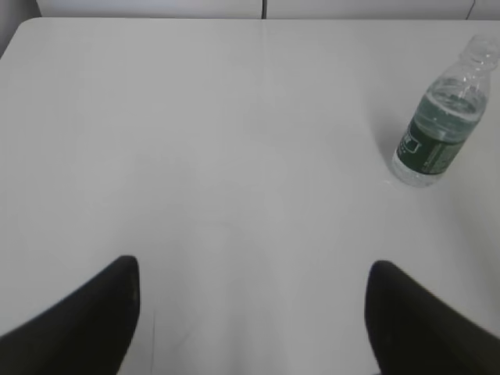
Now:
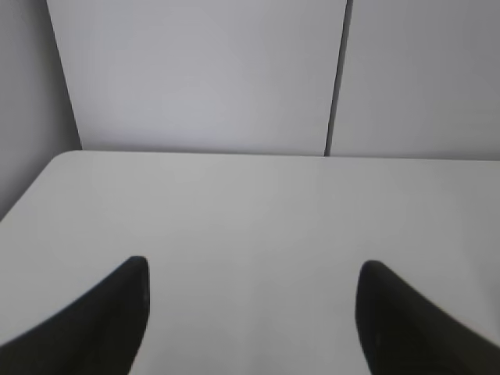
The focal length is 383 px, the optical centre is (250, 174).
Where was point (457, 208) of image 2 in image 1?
[367, 60]
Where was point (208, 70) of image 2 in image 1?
out of view
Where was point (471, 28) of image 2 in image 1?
out of view
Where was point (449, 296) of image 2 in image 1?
[348, 118]
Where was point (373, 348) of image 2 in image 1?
on the gripper
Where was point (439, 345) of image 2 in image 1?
on the gripper
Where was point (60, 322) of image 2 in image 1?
on the gripper
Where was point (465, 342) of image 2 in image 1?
on the gripper
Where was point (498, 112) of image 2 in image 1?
out of view
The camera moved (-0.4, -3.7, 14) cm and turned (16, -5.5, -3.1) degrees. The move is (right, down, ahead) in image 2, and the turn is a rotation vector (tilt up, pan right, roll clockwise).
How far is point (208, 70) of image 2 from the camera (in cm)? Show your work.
Same point in image 1: out of view, so can't triangulate
Estimated depth ≈ 51.5 cm
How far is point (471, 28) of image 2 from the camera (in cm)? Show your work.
Same point in image 1: out of view, so can't triangulate
Estimated depth ≈ 47.3 cm
